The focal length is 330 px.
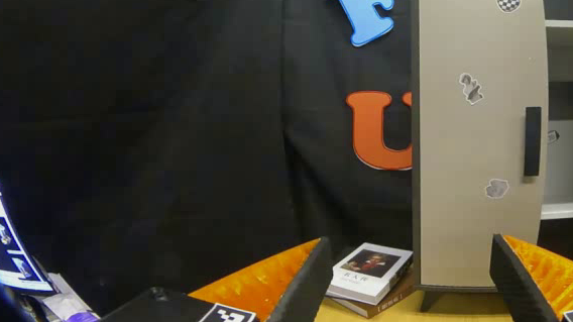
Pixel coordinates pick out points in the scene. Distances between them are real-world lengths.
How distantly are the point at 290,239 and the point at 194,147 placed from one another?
1.788ft

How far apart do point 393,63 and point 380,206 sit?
59.4 cm

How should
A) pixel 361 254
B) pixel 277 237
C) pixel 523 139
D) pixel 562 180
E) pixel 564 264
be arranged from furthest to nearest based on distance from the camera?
pixel 277 237 → pixel 361 254 → pixel 562 180 → pixel 523 139 → pixel 564 264

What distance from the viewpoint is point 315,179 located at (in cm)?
123.6

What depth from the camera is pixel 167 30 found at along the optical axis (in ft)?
2.709

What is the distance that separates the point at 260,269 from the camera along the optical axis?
0.139 metres

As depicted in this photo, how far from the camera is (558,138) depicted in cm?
63.9

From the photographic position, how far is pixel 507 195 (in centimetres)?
51.1

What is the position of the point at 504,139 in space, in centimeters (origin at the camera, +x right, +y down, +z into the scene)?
(39.3, -3.3, 48.9)

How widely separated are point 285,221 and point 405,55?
32.04 inches

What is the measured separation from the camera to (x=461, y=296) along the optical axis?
0.742m

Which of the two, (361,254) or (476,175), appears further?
(361,254)

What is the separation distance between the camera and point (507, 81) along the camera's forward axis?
0.460 metres

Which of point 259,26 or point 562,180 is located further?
point 259,26

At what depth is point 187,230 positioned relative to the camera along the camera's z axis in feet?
3.128

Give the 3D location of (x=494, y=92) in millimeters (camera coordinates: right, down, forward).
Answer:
(370, -135, 477)

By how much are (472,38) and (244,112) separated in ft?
2.475

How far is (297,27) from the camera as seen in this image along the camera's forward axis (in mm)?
1120

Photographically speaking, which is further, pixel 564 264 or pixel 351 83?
pixel 351 83

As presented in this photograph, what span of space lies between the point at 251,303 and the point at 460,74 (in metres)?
0.562

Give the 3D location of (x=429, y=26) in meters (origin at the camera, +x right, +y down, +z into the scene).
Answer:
(0.255, -0.285, 0.508)

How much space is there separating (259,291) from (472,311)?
81.9cm

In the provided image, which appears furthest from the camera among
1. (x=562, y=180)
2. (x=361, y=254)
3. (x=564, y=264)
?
(x=361, y=254)
